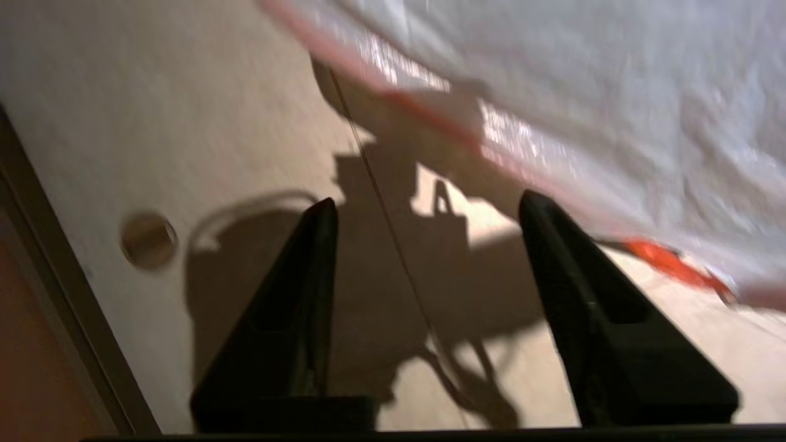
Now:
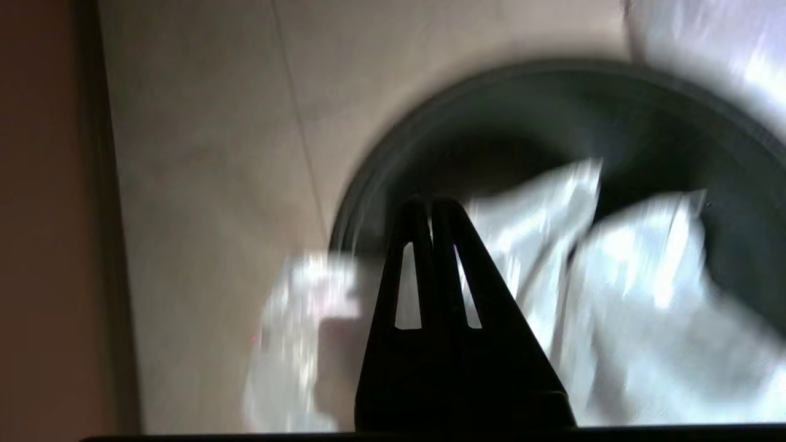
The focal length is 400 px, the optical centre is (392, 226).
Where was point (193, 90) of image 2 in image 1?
out of view
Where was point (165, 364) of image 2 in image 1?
[44, 101]
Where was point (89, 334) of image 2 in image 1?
out of view
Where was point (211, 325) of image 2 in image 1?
[98, 31]
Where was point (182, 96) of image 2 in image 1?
out of view
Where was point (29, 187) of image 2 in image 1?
out of view
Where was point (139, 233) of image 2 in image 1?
out of view
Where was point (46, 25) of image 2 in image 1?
out of view
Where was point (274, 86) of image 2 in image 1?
out of view
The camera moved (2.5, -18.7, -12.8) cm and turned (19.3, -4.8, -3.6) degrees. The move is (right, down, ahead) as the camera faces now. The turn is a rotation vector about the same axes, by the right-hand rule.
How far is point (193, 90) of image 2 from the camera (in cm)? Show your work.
In image 1: out of view, so can't triangulate
Depth by eye: about 57.4 cm
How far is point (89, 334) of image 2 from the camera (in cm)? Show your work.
In image 1: out of view, so can't triangulate
Depth by eye: about 48.2 cm
